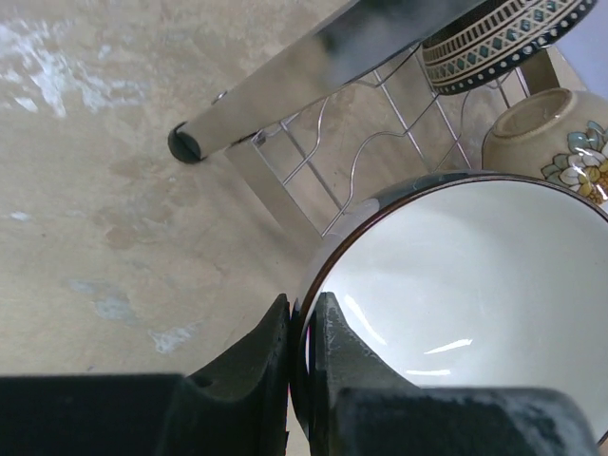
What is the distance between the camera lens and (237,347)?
98 millimetres

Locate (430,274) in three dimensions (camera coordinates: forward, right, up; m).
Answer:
(0.150, 0.048, -0.017)

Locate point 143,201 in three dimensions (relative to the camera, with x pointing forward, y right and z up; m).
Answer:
(0.227, -0.086, 0.014)

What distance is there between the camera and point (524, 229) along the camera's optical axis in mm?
140

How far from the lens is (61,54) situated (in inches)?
8.17

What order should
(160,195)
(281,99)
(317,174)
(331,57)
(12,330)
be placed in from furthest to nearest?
1. (317,174)
2. (160,195)
3. (12,330)
4. (281,99)
5. (331,57)

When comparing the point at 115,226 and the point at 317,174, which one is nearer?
the point at 115,226

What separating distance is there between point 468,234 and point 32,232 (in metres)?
0.195

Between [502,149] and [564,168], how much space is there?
4.6 cm

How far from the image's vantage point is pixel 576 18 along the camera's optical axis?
0.217m

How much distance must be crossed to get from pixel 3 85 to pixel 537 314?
0.824 feet

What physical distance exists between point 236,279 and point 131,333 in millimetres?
65

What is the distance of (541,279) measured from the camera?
0.147 m

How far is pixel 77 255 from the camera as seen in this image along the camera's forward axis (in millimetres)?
209

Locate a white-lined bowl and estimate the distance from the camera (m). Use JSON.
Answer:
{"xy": [484, 285], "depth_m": 0.153}

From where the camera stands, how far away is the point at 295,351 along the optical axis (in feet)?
0.376

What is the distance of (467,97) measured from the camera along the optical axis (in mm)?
394

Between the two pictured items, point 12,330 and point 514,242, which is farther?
point 12,330
